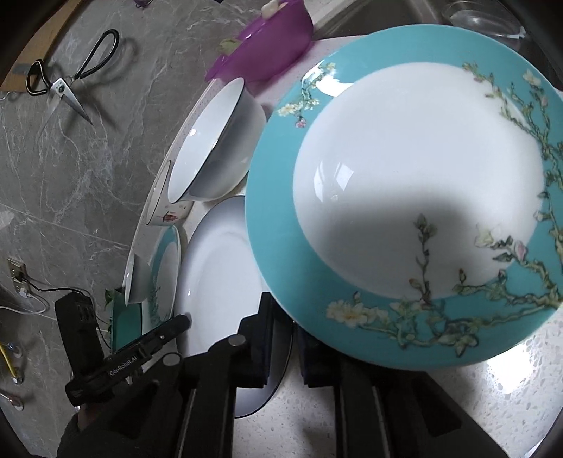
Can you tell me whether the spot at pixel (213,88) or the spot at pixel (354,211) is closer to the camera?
spot at pixel (354,211)
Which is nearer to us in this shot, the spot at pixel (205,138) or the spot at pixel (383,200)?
spot at pixel (383,200)
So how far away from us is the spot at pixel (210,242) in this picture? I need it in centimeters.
20.8
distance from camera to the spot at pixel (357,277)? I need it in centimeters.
9.4
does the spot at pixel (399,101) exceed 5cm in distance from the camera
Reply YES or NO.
YES.
